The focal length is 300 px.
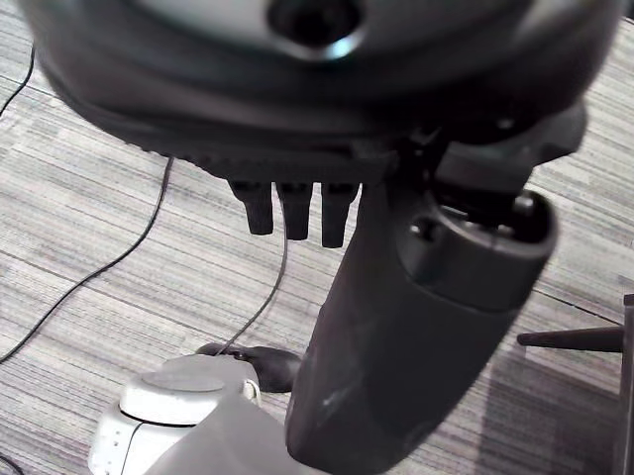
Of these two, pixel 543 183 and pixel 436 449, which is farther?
pixel 543 183

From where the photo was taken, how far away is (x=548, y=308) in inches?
26.84

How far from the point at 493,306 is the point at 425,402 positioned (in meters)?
0.027

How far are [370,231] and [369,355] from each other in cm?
2.6

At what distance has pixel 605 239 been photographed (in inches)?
29.36

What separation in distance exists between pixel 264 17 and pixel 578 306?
35.74 inches

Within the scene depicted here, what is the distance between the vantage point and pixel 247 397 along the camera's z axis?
24.3 cm

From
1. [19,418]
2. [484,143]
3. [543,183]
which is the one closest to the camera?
[484,143]

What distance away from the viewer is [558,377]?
0.642 m

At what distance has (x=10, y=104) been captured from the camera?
24.04 inches

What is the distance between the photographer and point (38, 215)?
0.567 m

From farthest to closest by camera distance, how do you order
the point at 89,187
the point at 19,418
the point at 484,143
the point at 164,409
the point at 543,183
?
the point at 543,183
the point at 89,187
the point at 19,418
the point at 164,409
the point at 484,143

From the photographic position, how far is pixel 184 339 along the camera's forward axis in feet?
1.803

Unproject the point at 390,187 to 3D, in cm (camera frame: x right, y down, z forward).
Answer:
(1.5, -1.2, 6.0)

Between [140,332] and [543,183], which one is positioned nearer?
[140,332]

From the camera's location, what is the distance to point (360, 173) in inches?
2.39

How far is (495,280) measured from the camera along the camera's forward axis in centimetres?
4.7

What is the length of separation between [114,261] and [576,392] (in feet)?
3.197

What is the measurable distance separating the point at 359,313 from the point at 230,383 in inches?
8.87

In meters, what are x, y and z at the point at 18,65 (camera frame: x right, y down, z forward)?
(-0.671, -0.409, 0.657)

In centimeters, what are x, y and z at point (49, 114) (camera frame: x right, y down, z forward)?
(-55.9, -28.0, 62.1)

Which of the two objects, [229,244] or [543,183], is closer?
[229,244]

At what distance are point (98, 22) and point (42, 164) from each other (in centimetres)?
76.8
